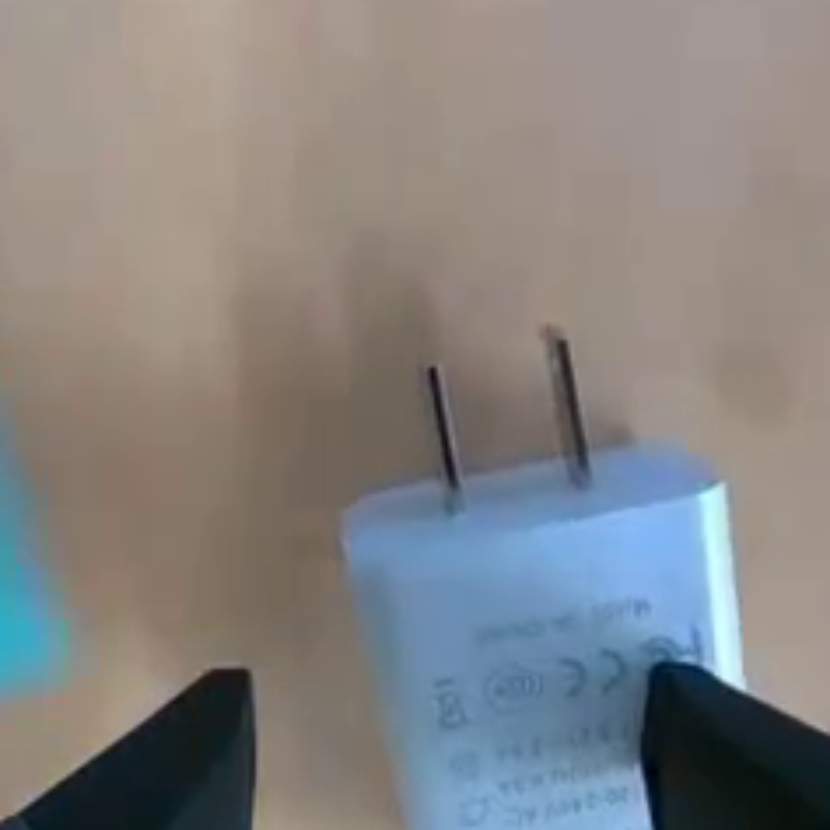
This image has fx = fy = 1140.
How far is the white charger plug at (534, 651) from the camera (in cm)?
10.6
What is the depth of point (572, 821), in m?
0.110
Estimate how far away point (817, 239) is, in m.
0.119
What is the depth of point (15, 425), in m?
0.125
